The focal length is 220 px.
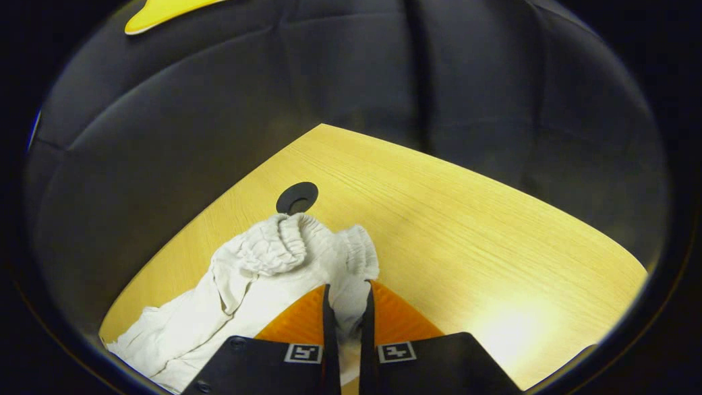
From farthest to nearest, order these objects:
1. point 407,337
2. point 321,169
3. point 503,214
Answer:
point 321,169 → point 503,214 → point 407,337

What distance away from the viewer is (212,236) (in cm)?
24.3

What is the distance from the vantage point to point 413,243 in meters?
0.169

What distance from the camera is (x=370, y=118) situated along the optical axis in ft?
1.282

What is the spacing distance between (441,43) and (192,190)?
1.562 ft

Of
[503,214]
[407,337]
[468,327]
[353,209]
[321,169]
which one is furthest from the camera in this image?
[321,169]

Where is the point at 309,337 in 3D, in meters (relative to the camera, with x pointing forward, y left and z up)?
(0.076, 0.018, -0.071)

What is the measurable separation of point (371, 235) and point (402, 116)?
1.001 feet

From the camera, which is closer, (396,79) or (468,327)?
(468,327)

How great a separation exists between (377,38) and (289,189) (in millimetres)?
327

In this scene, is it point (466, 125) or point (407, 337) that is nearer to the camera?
point (407, 337)

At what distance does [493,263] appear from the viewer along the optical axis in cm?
13.3

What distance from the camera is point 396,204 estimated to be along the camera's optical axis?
0.665ft

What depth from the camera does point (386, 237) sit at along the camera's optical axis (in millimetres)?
180

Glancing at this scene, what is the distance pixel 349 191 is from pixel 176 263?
0.276 metres

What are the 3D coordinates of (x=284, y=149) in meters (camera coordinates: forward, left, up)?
(0.343, 0.111, 0.092)

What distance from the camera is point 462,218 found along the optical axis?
0.557 ft

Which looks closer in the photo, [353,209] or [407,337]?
[407,337]

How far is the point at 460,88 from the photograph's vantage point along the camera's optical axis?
0.986ft

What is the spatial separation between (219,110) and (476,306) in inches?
13.65

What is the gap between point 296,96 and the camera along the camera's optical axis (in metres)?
0.289

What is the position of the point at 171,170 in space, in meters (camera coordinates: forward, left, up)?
(0.208, 0.234, 0.038)

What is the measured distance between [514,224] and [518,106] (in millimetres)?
286
